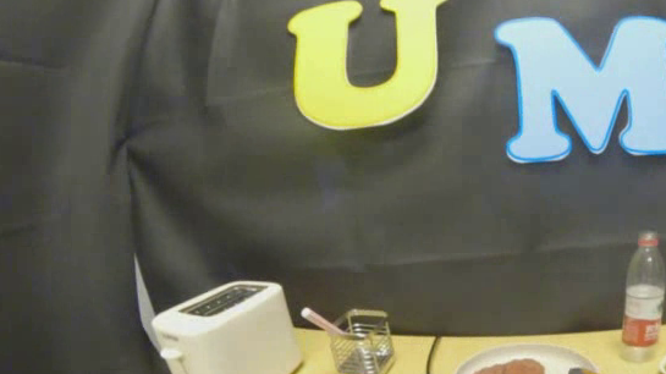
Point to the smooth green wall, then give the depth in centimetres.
I can't spot any smooth green wall.

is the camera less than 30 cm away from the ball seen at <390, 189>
I'd need a view that shows the ball, and this one doesn't.

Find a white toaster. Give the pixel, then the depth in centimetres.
<223, 358>, 49.9 cm

